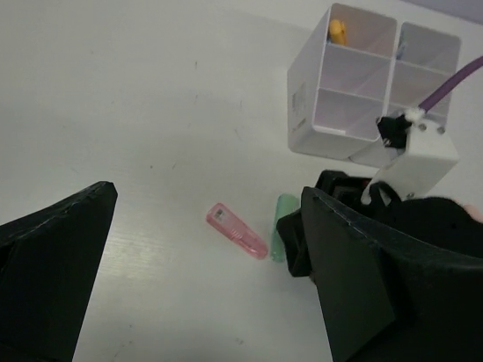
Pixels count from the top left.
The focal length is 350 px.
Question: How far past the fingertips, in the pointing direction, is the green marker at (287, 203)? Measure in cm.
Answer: About 14.9 cm

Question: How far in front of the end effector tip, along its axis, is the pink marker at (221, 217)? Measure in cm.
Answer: About 11.9 cm

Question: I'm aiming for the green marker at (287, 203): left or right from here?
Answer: Right

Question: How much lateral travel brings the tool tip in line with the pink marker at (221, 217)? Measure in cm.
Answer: Right by 0.6 cm

